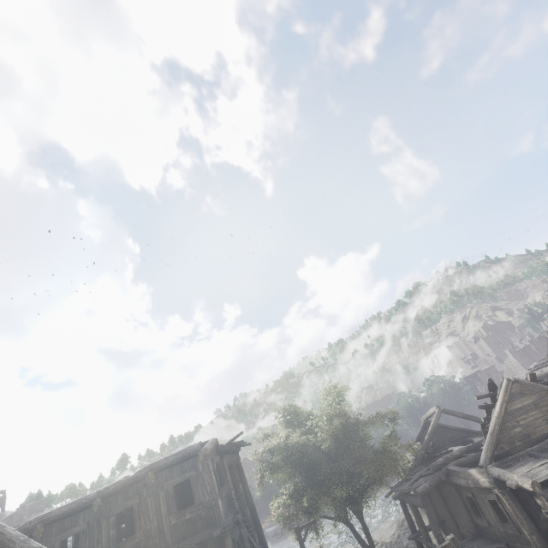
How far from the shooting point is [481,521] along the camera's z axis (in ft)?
47.9

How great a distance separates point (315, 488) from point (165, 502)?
13729mm

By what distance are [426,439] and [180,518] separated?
65.1 ft

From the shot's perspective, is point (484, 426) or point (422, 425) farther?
point (422, 425)

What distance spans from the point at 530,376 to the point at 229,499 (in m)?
17.9

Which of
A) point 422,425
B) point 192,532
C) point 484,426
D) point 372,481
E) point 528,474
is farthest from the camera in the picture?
point 422,425

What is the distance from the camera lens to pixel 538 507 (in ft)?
45.9

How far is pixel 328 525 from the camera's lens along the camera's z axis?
43250 mm

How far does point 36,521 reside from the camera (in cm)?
1091

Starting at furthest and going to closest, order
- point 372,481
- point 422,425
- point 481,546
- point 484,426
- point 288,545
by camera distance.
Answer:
point 288,545, point 422,425, point 372,481, point 484,426, point 481,546

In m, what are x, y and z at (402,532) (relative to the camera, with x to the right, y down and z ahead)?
(11.66, 23.51, 24.95)

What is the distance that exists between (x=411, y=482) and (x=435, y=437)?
1029 centimetres

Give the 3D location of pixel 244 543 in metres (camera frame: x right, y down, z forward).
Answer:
(-1.27, 11.55, 11.75)

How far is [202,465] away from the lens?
11586 millimetres

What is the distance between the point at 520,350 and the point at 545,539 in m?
67.5

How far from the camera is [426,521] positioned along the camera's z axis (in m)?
21.2

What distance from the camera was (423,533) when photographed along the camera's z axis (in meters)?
17.0

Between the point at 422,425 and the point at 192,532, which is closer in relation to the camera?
the point at 192,532

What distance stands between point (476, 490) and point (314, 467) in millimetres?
10370

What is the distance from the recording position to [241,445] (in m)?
16.9

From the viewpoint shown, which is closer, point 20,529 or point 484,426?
point 20,529

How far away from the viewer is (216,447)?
13703mm

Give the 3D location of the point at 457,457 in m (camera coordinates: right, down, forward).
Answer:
(12.50, 12.50, 18.64)
